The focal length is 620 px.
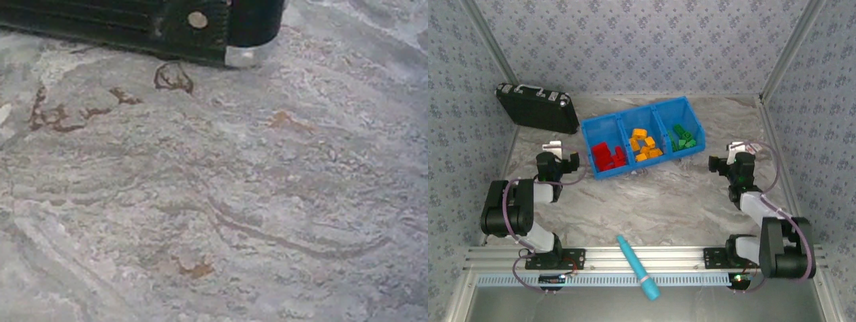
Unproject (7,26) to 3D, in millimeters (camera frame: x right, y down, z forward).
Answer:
(-74, -48, 216)

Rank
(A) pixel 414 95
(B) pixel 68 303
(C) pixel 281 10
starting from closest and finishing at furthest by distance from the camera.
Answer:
(B) pixel 68 303
(C) pixel 281 10
(A) pixel 414 95

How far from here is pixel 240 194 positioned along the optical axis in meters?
0.189

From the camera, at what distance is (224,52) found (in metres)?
0.201

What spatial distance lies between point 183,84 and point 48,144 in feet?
0.169

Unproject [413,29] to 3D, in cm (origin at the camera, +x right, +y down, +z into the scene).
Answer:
(7.2, -4.8, 24.1)

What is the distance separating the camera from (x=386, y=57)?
0.230 metres

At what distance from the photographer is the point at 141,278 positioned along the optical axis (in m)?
0.169

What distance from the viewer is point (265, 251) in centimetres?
17.8

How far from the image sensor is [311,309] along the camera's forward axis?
6.59 inches

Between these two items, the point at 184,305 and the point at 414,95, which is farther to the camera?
the point at 414,95

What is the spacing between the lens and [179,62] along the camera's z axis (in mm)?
223

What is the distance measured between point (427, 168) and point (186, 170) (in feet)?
0.242

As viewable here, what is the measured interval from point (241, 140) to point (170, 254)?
0.157 feet

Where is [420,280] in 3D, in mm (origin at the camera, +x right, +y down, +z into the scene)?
(55, 32, 175)

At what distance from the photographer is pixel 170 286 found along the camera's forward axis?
0.553ft

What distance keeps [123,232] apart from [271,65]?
0.085 meters

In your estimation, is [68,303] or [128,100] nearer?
[68,303]

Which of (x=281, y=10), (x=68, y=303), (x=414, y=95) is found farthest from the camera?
(x=414, y=95)

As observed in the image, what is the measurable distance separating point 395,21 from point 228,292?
0.131 meters

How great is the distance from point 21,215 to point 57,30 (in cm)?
7.0

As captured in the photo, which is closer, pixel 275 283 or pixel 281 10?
pixel 275 283

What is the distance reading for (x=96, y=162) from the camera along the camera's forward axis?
0.634ft
